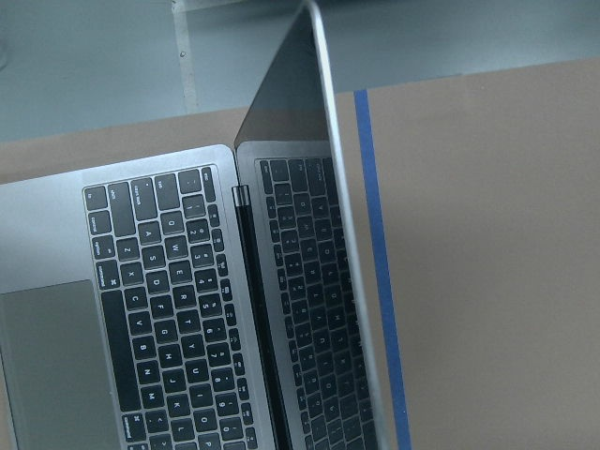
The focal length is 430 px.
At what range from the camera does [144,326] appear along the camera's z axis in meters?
0.33

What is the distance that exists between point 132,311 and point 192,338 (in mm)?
51

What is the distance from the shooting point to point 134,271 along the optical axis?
0.33 m

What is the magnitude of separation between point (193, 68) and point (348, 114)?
96.1 centimetres

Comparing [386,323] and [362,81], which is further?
[362,81]

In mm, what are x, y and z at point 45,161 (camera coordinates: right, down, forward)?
(-200, -51, 342)

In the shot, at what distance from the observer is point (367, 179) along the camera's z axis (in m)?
0.33

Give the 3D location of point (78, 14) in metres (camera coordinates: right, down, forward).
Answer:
(-0.611, -0.586, 1.196)

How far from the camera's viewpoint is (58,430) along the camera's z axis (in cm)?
33.5

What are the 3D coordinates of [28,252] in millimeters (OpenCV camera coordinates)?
(-209, 20, 335)

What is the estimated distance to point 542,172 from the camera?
1.063 feet

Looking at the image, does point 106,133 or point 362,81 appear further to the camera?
point 362,81

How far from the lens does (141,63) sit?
118.2cm

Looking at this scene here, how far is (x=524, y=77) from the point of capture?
324mm

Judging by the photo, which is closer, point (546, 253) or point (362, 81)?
point (546, 253)

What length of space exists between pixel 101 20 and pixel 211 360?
3.903 feet

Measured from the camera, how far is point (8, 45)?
3.984ft

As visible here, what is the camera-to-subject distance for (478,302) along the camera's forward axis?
12.88 inches

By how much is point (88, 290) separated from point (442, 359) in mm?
275

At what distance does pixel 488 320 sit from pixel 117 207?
293 mm

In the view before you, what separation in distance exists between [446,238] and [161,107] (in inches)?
40.60
